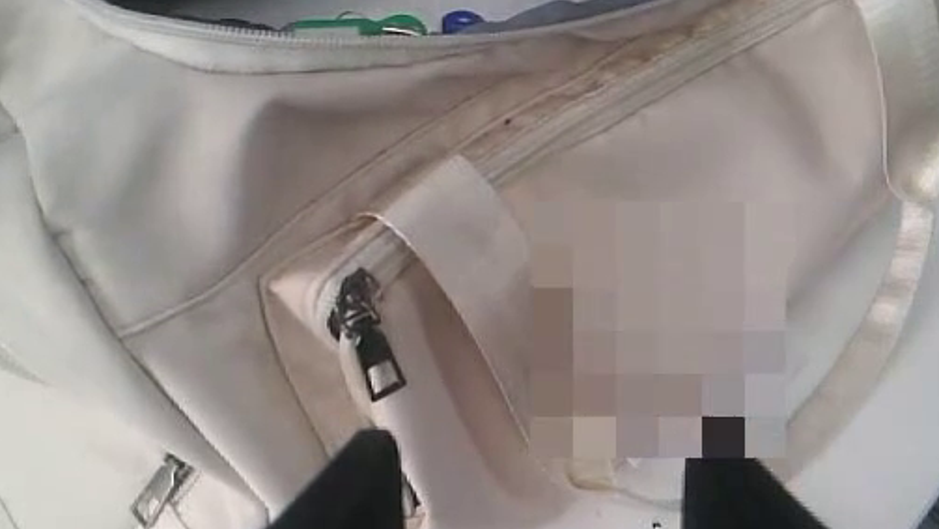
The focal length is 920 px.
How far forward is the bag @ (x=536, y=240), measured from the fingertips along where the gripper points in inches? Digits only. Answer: 6.7
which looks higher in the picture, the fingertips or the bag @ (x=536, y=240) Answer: the bag @ (x=536, y=240)
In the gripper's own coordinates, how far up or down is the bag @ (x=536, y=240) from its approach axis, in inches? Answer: down 1.0
